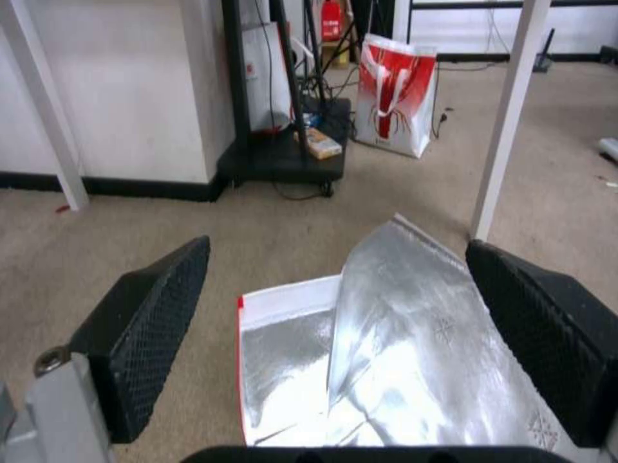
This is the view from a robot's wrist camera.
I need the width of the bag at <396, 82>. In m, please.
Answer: Approx. 0.29 m
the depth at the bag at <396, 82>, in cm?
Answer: Approx. 115 cm
